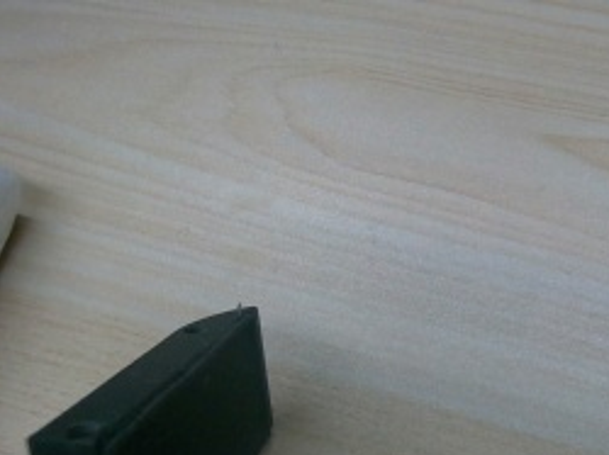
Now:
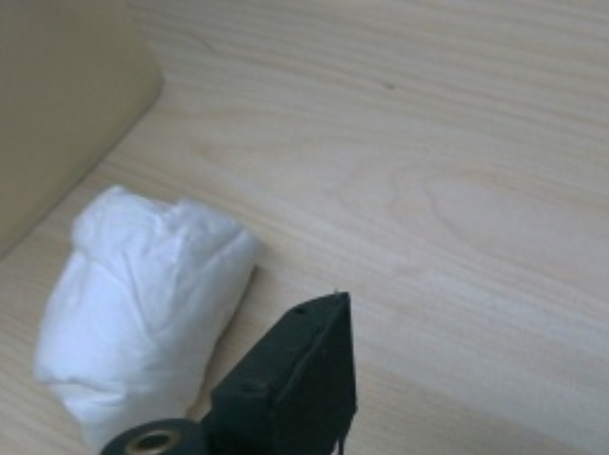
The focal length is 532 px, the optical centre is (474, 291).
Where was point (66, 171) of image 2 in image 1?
out of view
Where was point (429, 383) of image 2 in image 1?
[281, 356]
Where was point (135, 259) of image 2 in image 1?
out of view
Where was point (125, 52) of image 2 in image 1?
out of view
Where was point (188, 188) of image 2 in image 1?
out of view
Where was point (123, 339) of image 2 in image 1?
out of view
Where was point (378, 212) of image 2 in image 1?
[210, 130]
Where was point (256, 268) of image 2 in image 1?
[22, 220]
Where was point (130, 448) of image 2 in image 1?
on the gripper
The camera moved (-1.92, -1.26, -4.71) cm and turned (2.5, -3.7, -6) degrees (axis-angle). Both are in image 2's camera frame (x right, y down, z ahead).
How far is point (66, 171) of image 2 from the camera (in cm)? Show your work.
Match in image 1: out of view, so can't triangulate
Estimated depth ≈ 18.5 cm
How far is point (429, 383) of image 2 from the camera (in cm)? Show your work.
Match in image 1: (281, 356)
Lens distortion: small
Corrected for the turn = (281, 356) rotated by (-2.5, 3.7, 6) degrees = (311, 360)
Shift in x = 311 − 429 = -118 px
Pixels from centre = 311 − 474 = -163 px
Depth = (focal length × move right − pixels from centre × move ahead) ÷ shift = (532 × (-1.92) − (-163) × (-4.71)) ÷ (-118) = (-1021.44 − 767.73) ÷ (-118) = -1789.17 ÷ (-118) = 15.2 cm
